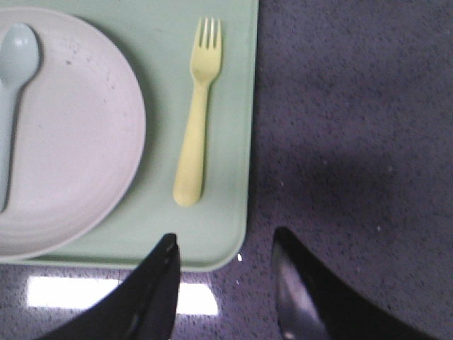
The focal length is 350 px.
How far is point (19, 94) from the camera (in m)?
0.28
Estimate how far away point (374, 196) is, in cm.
28.6
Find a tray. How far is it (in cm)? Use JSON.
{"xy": [153, 33], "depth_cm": 29.8}
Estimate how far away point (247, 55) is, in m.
0.29
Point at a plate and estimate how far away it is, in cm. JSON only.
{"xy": [81, 127], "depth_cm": 28.4}
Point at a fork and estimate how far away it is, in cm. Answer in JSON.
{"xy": [207, 49], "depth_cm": 29.3}
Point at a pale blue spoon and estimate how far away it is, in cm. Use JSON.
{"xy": [19, 51], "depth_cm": 28.2}
